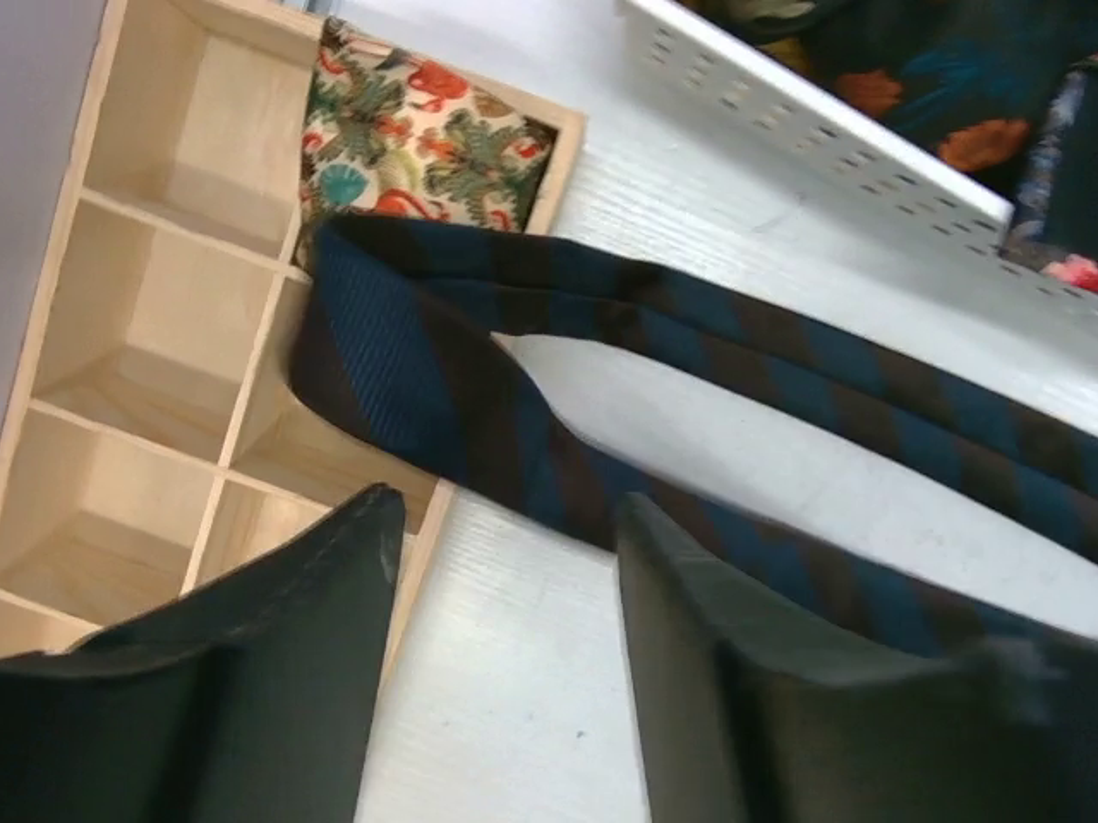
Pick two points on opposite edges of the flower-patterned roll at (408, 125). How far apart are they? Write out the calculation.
Physical span ≈ 7.5 cm
Edge pixels: (304, 120), (552, 133)
Apparent span = √((552 - 304)² + (133 - 120)²) = 248 px
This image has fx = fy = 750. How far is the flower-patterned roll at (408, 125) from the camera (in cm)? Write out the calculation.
Distance = focal length × physical span / apparent span = 750 × 7.5 / 248 = 22.7 cm
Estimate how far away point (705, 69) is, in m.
0.233
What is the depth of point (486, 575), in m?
0.321
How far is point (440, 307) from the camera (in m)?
0.214
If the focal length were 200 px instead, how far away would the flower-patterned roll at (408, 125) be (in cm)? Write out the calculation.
Distance = focal length × physical span / apparent span = 200 × 7.5 / 248 = 6.0 cm
